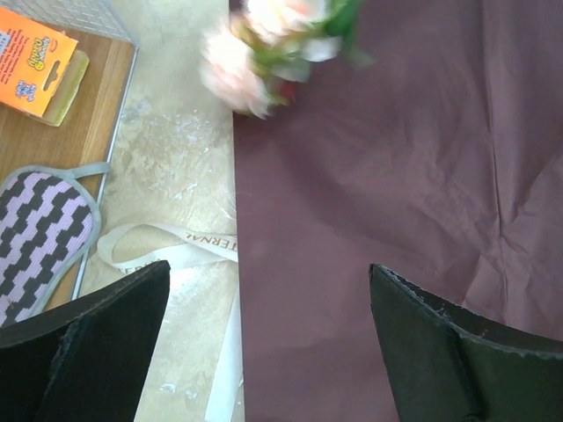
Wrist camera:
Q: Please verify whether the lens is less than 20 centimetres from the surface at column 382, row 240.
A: no
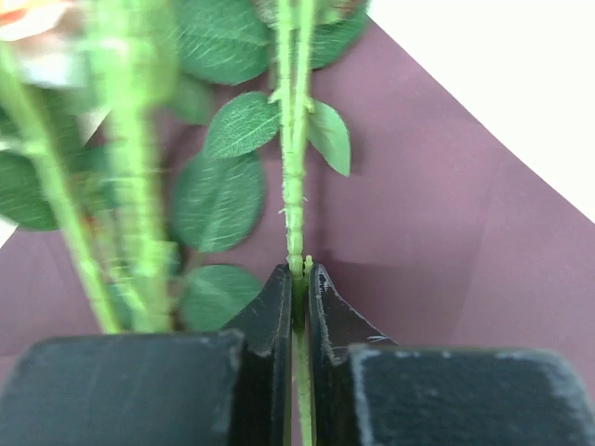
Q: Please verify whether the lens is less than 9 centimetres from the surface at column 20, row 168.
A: no
